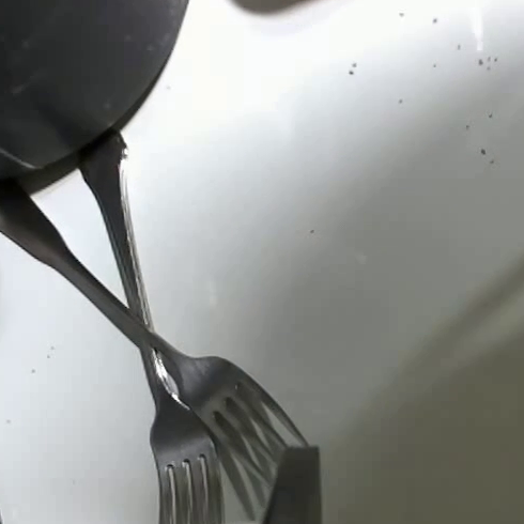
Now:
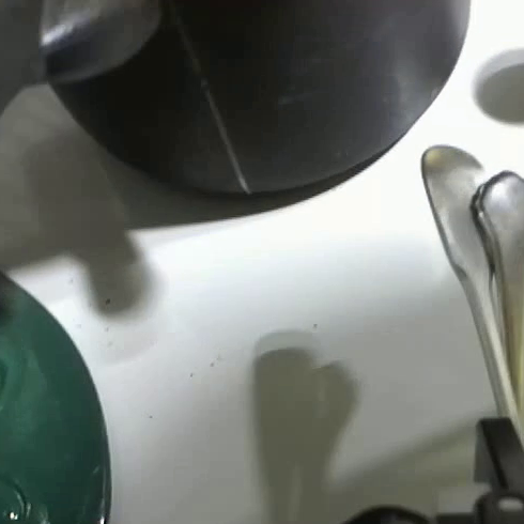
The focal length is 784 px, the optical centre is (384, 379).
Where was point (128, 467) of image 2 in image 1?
[4, 472]
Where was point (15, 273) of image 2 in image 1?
out of view
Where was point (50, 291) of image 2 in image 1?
out of view
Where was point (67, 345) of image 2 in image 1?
out of view
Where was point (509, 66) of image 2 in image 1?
out of view
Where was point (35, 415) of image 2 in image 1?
out of view
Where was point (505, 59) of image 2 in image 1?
out of view
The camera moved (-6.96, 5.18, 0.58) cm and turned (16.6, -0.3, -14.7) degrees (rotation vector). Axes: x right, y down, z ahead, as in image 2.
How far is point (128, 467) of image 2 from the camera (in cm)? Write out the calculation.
Same point in image 1: (4, 472)
Lens distortion: small
Without the rotation = (4, 472) rotated by (-16.6, 0.3, 14.7) degrees = (-56, 605)
Parallax in x = -56 - 128 = -184 px
Pixels from centre = -56 - 384 = -440 px
Depth = (focal length × move right - pixels from centre × move ahead) / parallax = (784 × (-6.96) - (-440) × 0.58) / (-184) = (-5456.64 - (-255.2)) / (-184) = -5201.44 / (-184) = 28.3 cm
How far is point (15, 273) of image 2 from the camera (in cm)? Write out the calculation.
Same point in image 1: out of view, so can't triangulate
Depth by eye ≈ 32.4 cm
